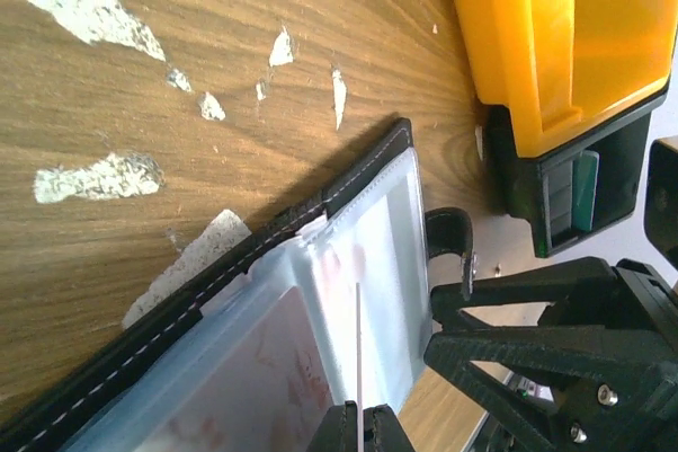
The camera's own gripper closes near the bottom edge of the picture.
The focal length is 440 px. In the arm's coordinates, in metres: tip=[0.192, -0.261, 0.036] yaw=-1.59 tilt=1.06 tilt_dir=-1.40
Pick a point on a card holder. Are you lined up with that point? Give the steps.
Card holder: at (176, 434)
Where the gripper would land if it went straight down: (288, 408)
Gap right in the image: about -0.030 m
Gap up in the image: about 0.010 m, after correcting for the viewing angle (in raw pixels, the point is below the landing spot)
Image right, in the arm's axes = (cos(yaw), sin(yaw)) = (cos(-1.59), sin(-1.59)) = (-0.019, -1.000)
Image up, in the arm's axes = (-sin(yaw), cos(yaw)) = (1.000, -0.019)
Move = gap right * image right + gap up * image up = -0.030 * (-0.019, -1.000) + 0.010 * (1.000, -0.019) = (0.011, 0.030) m
New position = tip + move = (0.192, -0.261) + (0.011, 0.030) = (0.203, -0.231) m
Length of the move = sqrt(0.011^2 + 0.030^2) = 0.032 m
Lined up (within 0.02 m)? 0.032 >= 0.02, so no
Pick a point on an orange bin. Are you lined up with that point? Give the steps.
Orange bin: at (567, 62)
Where the gripper would land if it went straight down: (288, 408)
Gap right in the image: about 0.129 m
Gap up in the image: about 0.090 m
Image right, in the arm's axes = (cos(yaw), sin(yaw)) = (cos(-1.59), sin(-1.59)) = (-0.019, -1.000)
Image up, in the arm's axes = (-sin(yaw), cos(yaw)) = (1.000, -0.019)
Move = gap right * image right + gap up * image up = 0.129 * (-0.019, -1.000) + 0.090 * (1.000, -0.019) = (0.088, -0.131) m
New position = tip + move = (0.192, -0.261) + (0.088, -0.131) = (0.280, -0.392) m
Length of the move = sqrt(0.088^2 + (-0.131)^2) = 0.158 m
Lined up (within 0.02 m)? 0.158 >= 0.02, so no
